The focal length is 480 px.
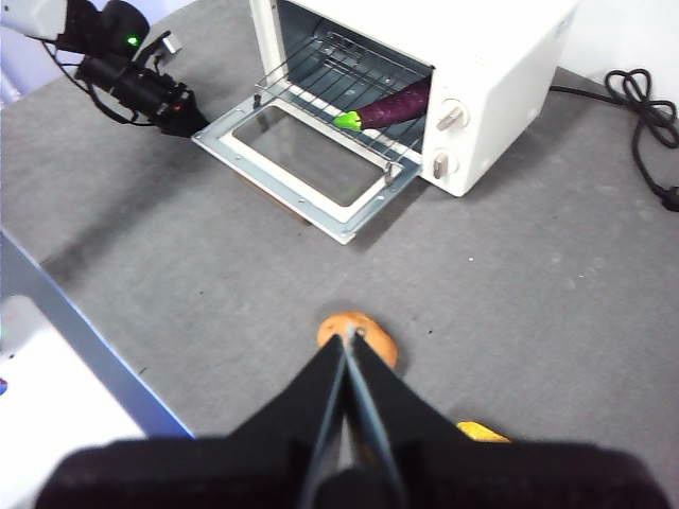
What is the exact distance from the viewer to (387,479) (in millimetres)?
77

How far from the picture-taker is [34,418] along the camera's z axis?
0.514 meters

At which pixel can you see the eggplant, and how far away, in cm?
(394,107), 59.9 cm

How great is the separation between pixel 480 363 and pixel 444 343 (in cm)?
4.4

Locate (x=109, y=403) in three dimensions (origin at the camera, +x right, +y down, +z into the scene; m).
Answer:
(-0.260, 0.165, 0.525)

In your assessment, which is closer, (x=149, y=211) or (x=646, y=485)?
(x=646, y=485)

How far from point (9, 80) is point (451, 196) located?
131.4cm

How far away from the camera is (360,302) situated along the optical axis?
58.0 cm

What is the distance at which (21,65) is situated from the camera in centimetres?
132.0

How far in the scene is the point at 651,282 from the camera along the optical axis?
0.584m

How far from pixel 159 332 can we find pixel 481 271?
39.5cm

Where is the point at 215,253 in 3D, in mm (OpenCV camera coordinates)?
(-172, 1, 623)

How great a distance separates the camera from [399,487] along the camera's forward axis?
0.230 feet

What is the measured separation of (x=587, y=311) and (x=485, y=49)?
32.0 centimetres

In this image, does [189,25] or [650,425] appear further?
[189,25]

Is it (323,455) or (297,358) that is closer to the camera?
(323,455)

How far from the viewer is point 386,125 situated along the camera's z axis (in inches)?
24.11

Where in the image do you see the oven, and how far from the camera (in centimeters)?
(508, 53), 50.1 centimeters

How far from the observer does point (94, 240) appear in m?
0.638
